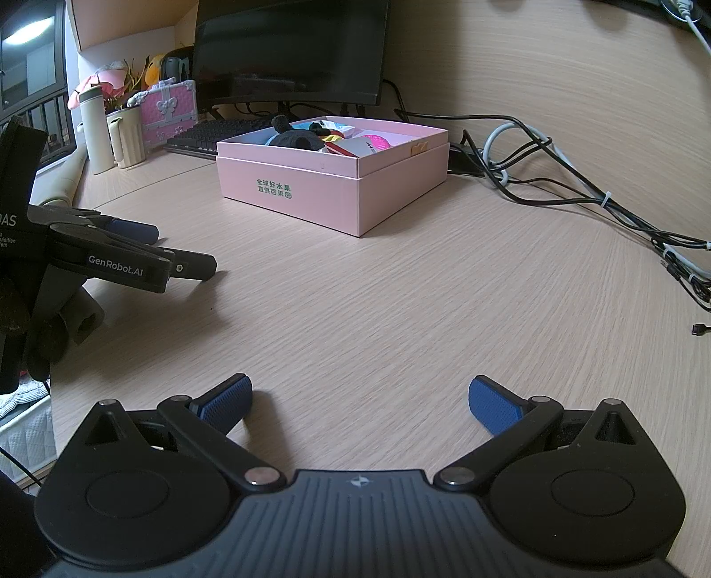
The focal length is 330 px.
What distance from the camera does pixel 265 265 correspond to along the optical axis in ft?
0.78

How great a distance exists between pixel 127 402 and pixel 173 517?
0.14 m

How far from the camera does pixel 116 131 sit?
493 mm

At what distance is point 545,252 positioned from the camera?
26.2cm

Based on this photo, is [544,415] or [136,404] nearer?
[544,415]

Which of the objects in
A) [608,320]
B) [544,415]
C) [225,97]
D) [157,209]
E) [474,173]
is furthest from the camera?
[225,97]

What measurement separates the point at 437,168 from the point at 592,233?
19.3 cm

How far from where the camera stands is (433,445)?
5.14 inches

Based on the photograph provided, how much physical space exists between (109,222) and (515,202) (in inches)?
16.69

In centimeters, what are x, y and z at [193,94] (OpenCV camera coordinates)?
(-42.0, -52.4, 64.4)

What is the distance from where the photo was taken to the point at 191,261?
20.3cm

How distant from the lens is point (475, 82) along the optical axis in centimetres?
39.4

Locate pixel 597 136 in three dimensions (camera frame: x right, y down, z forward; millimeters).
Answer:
(303, -210, 304)

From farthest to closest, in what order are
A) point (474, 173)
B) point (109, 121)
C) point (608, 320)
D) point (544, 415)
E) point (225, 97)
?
point (225, 97)
point (109, 121)
point (474, 173)
point (608, 320)
point (544, 415)

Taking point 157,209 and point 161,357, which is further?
point 157,209

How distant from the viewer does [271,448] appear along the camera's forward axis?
0.13 m

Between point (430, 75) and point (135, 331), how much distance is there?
1.750 feet

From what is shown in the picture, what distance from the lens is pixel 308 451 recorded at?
0.13 meters

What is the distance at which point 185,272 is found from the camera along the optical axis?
0.20 meters

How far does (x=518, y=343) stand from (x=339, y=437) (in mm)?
115

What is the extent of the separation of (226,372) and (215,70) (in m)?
0.85

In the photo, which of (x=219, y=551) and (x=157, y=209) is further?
(x=157, y=209)

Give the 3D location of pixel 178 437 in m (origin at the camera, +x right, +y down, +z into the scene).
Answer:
(-0.044, 0.033, 0.068)
